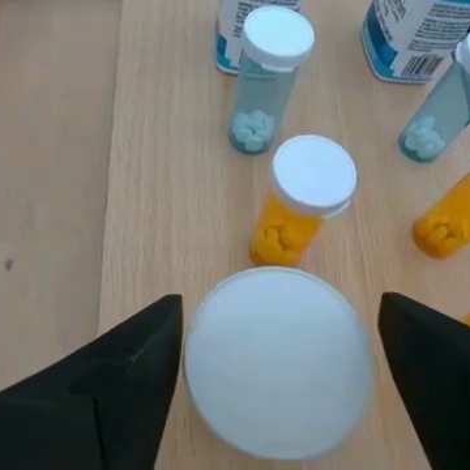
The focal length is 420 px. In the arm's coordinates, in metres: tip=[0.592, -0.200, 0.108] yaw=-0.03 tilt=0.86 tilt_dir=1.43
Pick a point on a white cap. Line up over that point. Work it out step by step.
White cap: at (270, 359)
Going straight down, the gripper lands at: (280, 308)
Error right in the picture ≈ -0.006 m
Error up in the picture ≈ -0.015 m
Picture right, in the arm's axes = (cos(yaw), sin(yaw)) = (cos(-0.03), sin(-0.03)) = (1.000, -0.030)
Picture up, in the arm's axes = (-sin(yaw), cos(yaw)) = (0.030, 1.000)
Move = error right × picture right + error up × picture up = -0.006 × (1.000, -0.030) + (-0.015) × (0.030, 1.000) = (-0.006, -0.015) m
Target = tip + move = (0.592, -0.200) + (-0.006, -0.015) = (0.586, -0.215) m
Distance to move = √((-0.006)² + (-0.015)²) = 0.016 m
Already lined up (within 0.02 m)? 0.016 < 0.02, so yes
